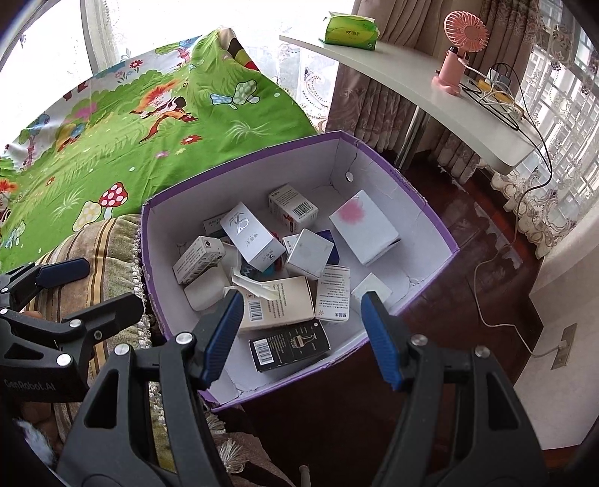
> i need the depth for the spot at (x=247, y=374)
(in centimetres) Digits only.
23.5
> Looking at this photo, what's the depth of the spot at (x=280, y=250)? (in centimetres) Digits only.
27.0
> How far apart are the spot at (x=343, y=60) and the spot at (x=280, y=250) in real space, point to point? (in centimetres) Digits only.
38.3
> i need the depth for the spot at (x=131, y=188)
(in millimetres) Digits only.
250
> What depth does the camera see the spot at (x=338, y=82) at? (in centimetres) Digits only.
80.5
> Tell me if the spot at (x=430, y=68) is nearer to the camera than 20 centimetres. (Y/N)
N.
